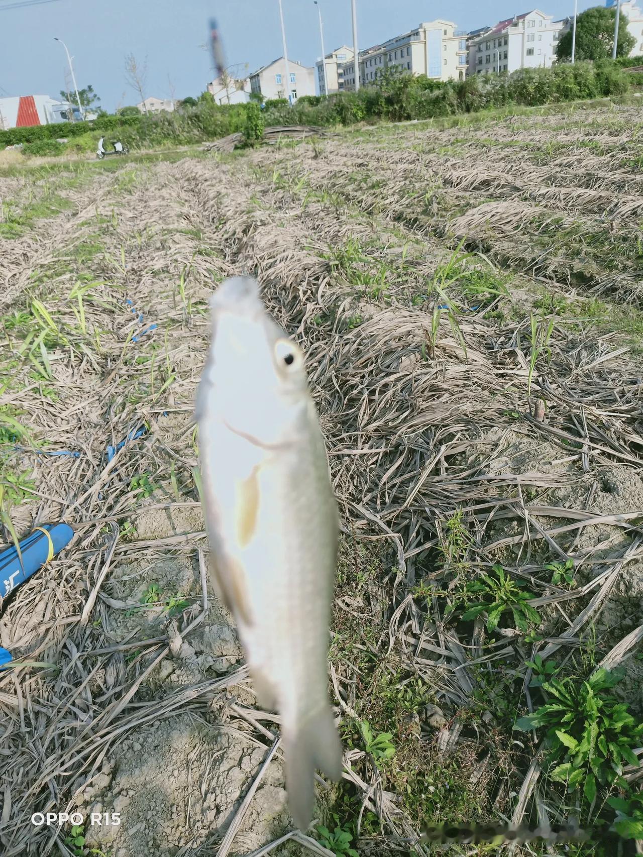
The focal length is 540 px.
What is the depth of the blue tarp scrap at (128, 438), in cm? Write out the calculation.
Edges: (106, 456), (145, 425)
True span ≈ 31.4 cm
Span in pixels = √((145 - 106)² + (456 - 425)²) = 50 px
Depth = focal length × true span / span in pixels = 540 × 31.4 / 50 = 339.1 cm
